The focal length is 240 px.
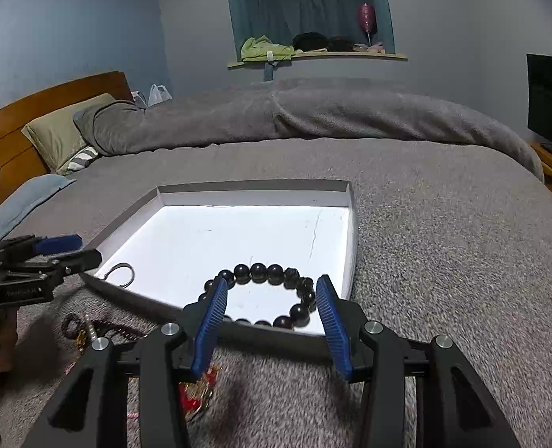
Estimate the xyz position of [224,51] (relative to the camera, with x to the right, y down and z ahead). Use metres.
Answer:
(-0.469, -1.616, 1.825)

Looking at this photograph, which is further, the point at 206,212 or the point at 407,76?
the point at 407,76

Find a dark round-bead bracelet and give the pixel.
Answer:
(262, 296)

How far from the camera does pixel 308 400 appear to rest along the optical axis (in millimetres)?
115

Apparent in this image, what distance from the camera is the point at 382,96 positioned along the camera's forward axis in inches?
20.99

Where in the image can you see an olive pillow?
[59,131]

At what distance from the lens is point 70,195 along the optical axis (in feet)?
1.899

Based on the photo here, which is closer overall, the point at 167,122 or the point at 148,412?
the point at 148,412

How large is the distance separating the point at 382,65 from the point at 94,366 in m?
2.319

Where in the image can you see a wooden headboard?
(16,126)

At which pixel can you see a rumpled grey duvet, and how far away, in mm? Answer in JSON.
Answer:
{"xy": [312, 114], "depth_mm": 574}

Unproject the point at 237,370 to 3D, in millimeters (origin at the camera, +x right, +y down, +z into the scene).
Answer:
(-25, 98, 140)

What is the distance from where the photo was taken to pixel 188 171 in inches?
20.27

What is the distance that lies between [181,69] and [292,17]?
1321 millimetres

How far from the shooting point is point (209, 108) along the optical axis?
29.42 inches

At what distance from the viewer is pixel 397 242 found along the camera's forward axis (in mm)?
218

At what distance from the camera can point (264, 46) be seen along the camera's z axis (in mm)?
1779

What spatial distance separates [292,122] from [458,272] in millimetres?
530

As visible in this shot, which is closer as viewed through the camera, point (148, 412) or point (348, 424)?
point (148, 412)

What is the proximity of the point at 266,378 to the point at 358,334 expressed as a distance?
8.9cm

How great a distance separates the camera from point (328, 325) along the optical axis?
0.300 feet
